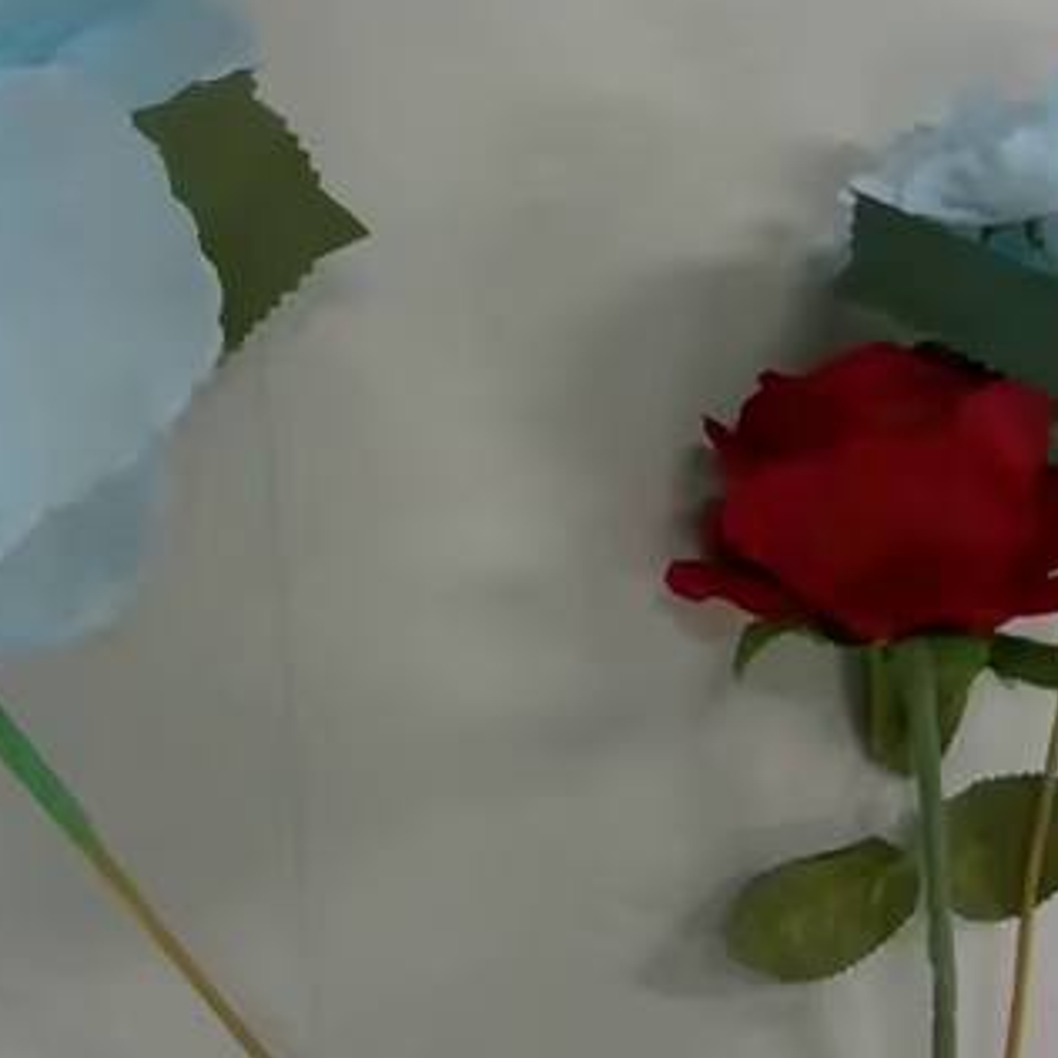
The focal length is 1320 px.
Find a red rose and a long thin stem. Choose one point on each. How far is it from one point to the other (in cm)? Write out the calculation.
Red rose: at (872, 490), depth ≈ 26.0 cm
Long thin stem: at (75, 825), depth ≈ 24.0 cm
Gap in the image plane ≈ 16.3 cm
Depth gap = 26.0 - 24.0 = 2.0 cm
Straight-line distance = √(gap in the image plane² + depth gap²) = √(16.3² + 2.0²) = 16.4 cm
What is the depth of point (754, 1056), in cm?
30.5
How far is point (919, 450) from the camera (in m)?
0.255
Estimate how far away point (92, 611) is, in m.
0.122
